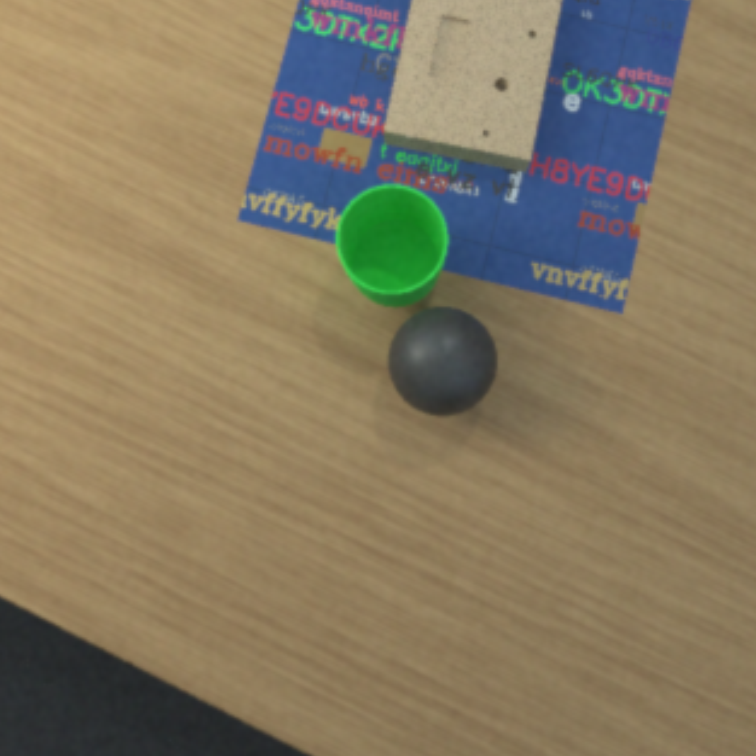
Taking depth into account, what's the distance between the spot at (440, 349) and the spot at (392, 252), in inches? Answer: 4
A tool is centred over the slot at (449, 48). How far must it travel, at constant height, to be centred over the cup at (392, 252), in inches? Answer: 6
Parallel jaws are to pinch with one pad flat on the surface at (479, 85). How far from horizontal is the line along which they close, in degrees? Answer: 90
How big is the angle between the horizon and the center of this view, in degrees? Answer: 85
